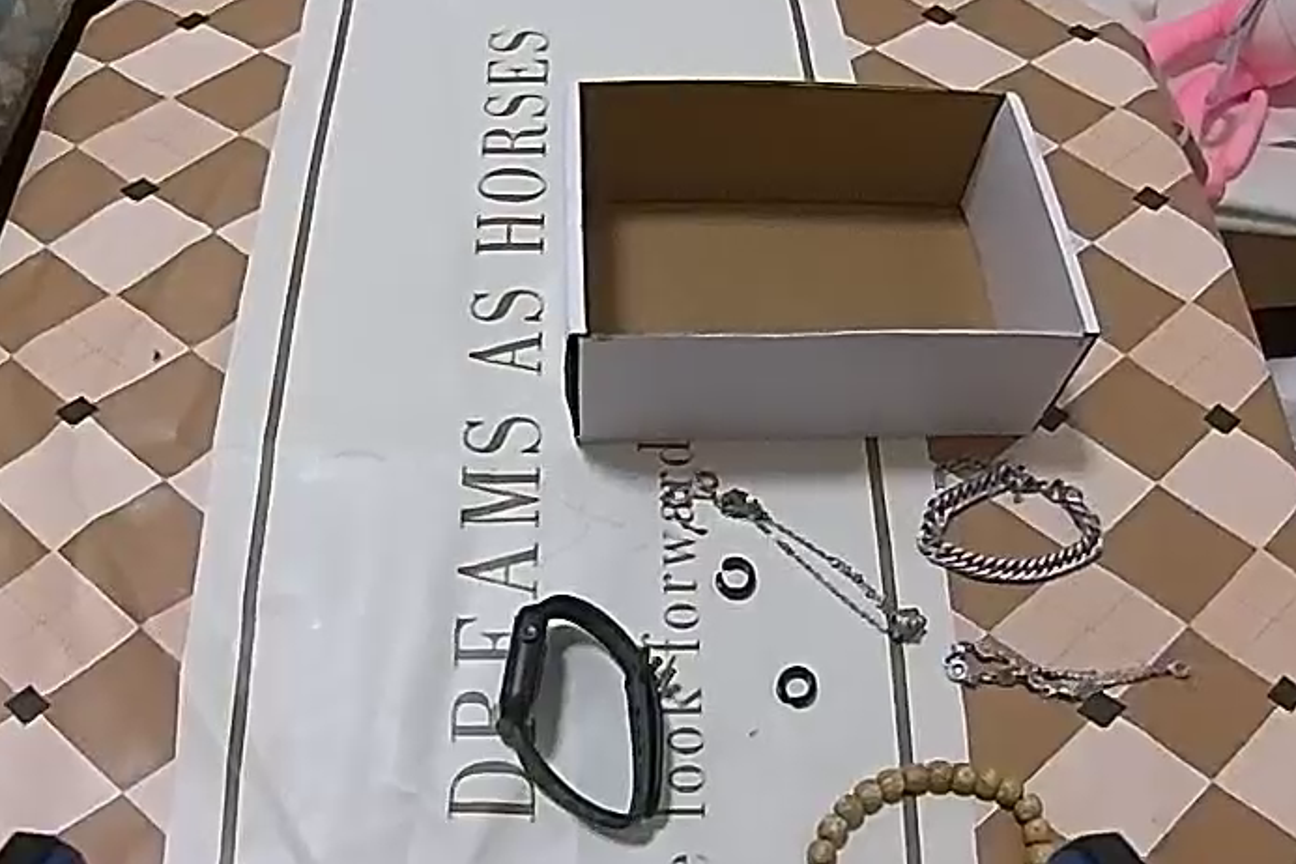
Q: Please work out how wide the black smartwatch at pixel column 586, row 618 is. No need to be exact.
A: About 0.05 m
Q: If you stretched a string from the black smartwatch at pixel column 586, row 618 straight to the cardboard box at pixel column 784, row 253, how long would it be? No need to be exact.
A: About 0.18 m
